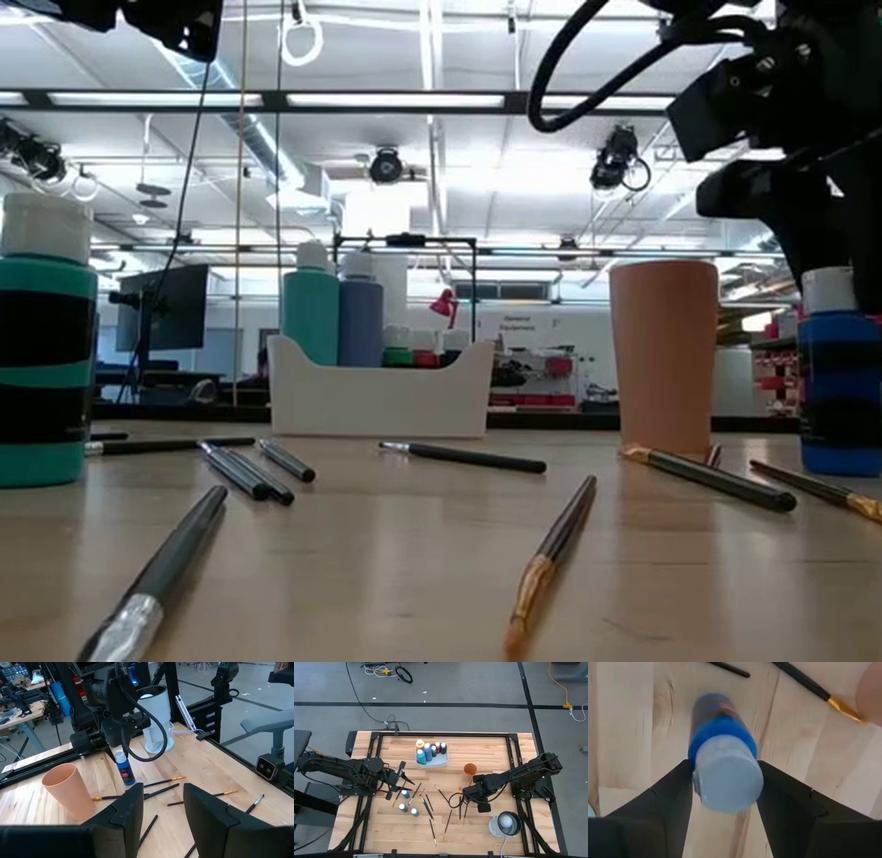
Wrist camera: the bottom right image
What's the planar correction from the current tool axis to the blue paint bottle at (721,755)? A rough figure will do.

Move the gripper 0 centimetres to the left and 2 centimetres up.

